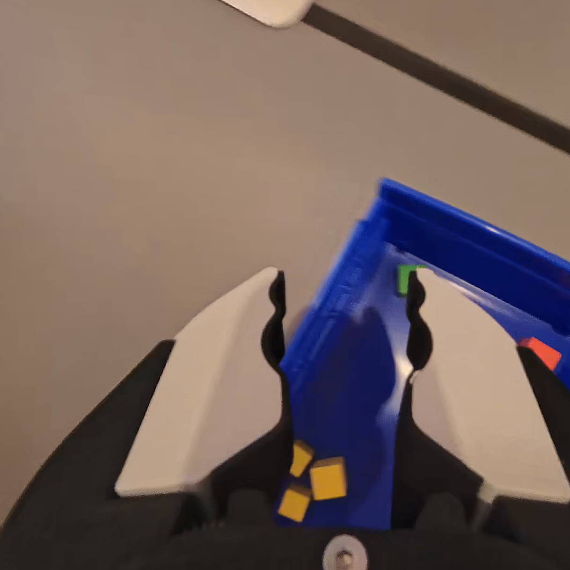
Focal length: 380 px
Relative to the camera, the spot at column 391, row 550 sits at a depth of 0.047 metres.
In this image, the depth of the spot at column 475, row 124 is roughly 0.342 metres.
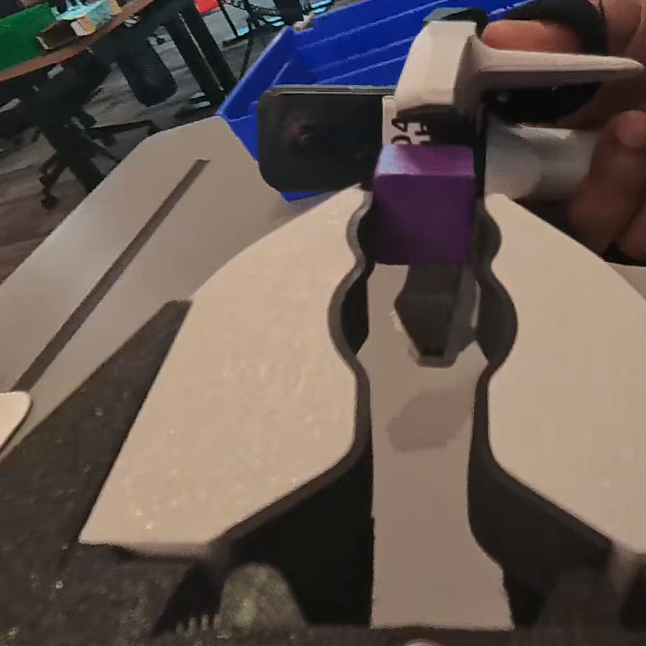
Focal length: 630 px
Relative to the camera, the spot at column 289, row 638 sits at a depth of 0.057 metres.
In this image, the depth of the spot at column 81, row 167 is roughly 2.680 metres.
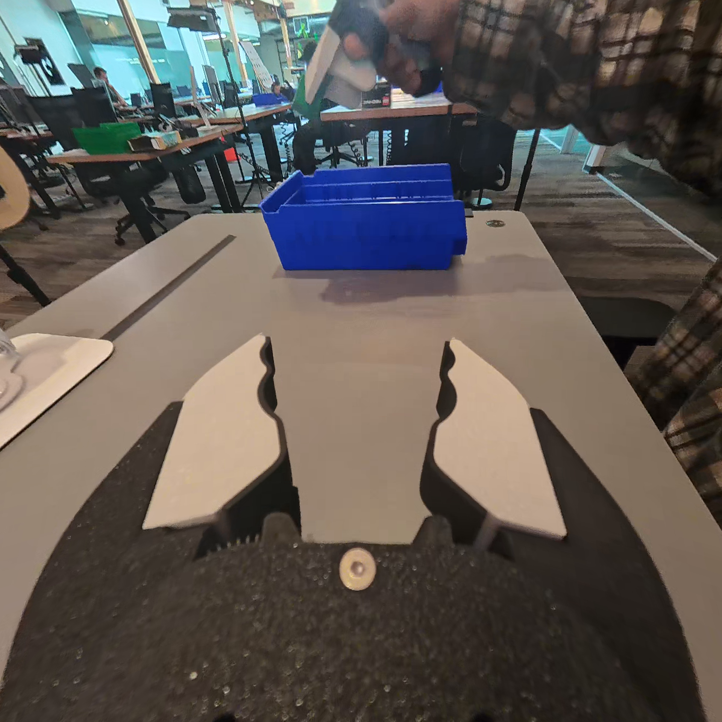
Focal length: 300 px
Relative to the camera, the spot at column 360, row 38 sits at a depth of 0.277 metres.
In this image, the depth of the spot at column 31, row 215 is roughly 3.388 metres.
